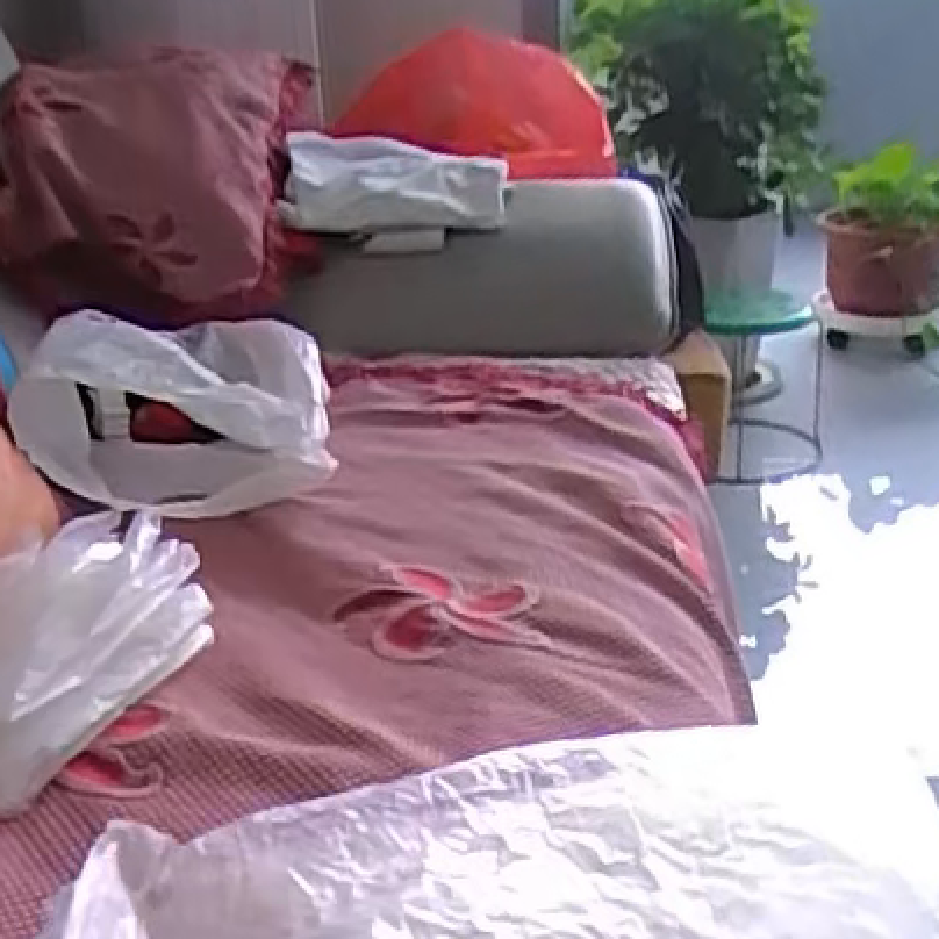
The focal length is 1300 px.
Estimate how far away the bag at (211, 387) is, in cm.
115.4
